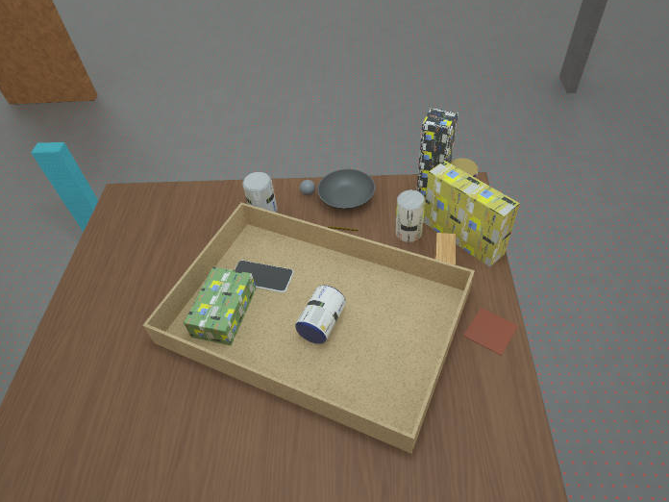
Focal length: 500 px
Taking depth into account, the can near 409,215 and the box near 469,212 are 135 mm apart.
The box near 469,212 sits 1132 mm from the camera.
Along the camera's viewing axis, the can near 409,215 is 1176 mm out.
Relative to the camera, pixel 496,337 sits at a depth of 1058 mm.
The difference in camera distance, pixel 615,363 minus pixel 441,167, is 631 mm.
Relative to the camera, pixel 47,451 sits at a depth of 957 mm.
